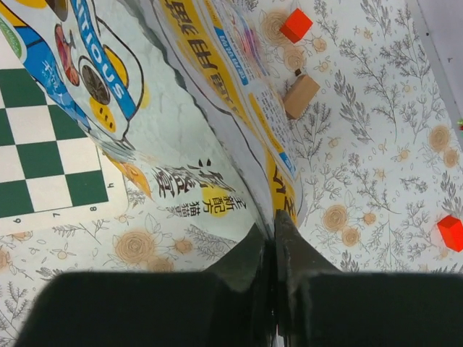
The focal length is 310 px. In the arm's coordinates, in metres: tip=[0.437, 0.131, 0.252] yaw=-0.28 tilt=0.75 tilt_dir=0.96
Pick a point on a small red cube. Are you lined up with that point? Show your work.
Small red cube: at (295, 27)
Going straight down, the gripper lands at: (218, 157)
Error right in the image ≈ 0.090 m
Error up in the image ≈ 0.150 m
Image right, in the arm's axes = (cos(yaw), sin(yaw)) = (cos(-0.28), sin(-0.28)) = (0.961, -0.276)
Image up, in the arm's axes = (-sin(yaw), cos(yaw)) = (0.276, 0.961)
Move = error right * image right + error up * image up = 0.090 * (0.961, -0.276) + 0.150 * (0.276, 0.961) = (0.128, 0.119) m
New position = tip + move = (0.437, 0.131) + (0.128, 0.119) = (0.565, 0.250) m
Distance to move = sqrt(0.128^2 + 0.119^2) = 0.175 m
Lined up (within 0.02 m)? 0.175 >= 0.02, so no
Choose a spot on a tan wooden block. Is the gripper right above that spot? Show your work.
Tan wooden block: at (304, 90)
Going straight down, the gripper lands at: (218, 157)
Error right in the image ≈ 0.102 m
Error up in the image ≈ 0.080 m
Image right, in the arm's axes = (cos(yaw), sin(yaw)) = (cos(-0.28), sin(-0.28)) = (0.961, -0.276)
Image up, in the arm's axes = (-sin(yaw), cos(yaw)) = (0.276, 0.961)
Move = error right * image right + error up * image up = 0.102 * (0.961, -0.276) + 0.080 * (0.276, 0.961) = (0.120, 0.049) m
New position = tip + move = (0.437, 0.131) + (0.120, 0.049) = (0.557, 0.180) m
Distance to move = sqrt(0.120^2 + 0.049^2) = 0.130 m
Lined up (within 0.02 m)? 0.130 >= 0.02, so no
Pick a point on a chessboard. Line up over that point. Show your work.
Chessboard: at (44, 181)
Going straight down, the gripper lands at: (218, 157)
Error right in the image ≈ -0.186 m
Error up in the image ≈ -0.018 m
Image right, in the arm's axes = (cos(yaw), sin(yaw)) = (cos(-0.28), sin(-0.28)) = (0.961, -0.276)
Image up, in the arm's axes = (-sin(yaw), cos(yaw)) = (0.276, 0.961)
Move = error right * image right + error up * image up = -0.186 * (0.961, -0.276) + (-0.018) * (0.276, 0.961) = (-0.184, 0.034) m
New position = tip + move = (0.437, 0.131) + (-0.184, 0.034) = (0.253, 0.165) m
Distance to move = sqrt((-0.184)^2 + 0.034^2) = 0.187 m
Lined up before moving (within 0.02 m)? 0.187 >= 0.02, so no
